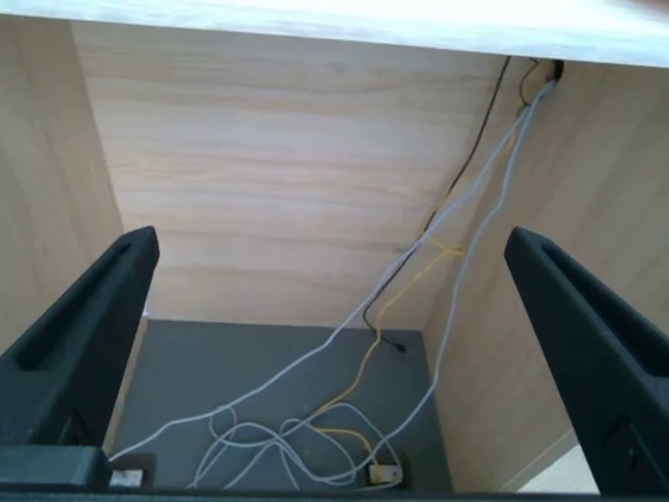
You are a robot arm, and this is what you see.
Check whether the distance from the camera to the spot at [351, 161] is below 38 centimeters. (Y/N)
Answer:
N
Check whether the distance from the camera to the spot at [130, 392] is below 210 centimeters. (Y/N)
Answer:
Y
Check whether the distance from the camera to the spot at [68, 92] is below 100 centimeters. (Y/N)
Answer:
Y
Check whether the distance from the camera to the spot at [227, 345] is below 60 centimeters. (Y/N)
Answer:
N
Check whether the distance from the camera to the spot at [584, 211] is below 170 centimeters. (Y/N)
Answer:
Y
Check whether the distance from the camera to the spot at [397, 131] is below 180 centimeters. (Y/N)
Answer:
Y
